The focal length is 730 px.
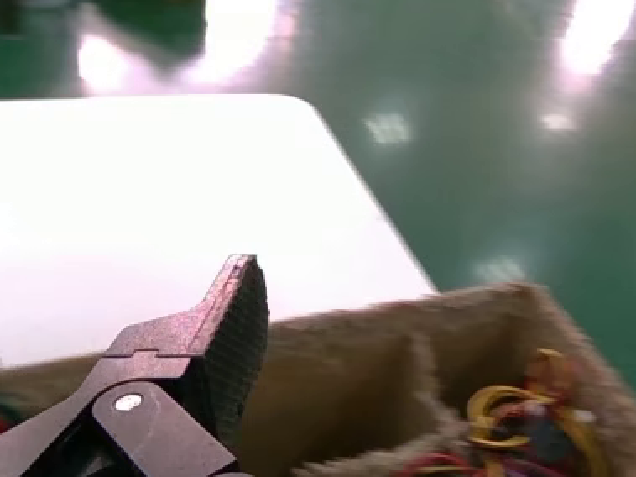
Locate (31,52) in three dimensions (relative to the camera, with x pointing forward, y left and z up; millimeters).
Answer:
(2414, 858, 568)

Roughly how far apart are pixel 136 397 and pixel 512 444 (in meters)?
0.305

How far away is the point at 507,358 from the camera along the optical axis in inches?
19.08

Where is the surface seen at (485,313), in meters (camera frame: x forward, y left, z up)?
(0.467, -0.110, -0.049)

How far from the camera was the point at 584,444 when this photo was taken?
0.376m

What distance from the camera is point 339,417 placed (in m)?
0.466

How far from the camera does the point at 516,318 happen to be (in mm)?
475

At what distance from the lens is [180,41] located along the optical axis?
103.58 inches

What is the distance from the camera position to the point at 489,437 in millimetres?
383

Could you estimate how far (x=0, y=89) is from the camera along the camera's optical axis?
2.241 meters

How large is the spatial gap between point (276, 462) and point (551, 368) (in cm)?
18.2

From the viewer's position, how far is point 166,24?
2702mm

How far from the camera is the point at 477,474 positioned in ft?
1.214

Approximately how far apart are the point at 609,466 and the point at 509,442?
83 millimetres

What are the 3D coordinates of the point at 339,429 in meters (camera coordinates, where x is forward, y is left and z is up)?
(0.470, -0.016, -0.121)
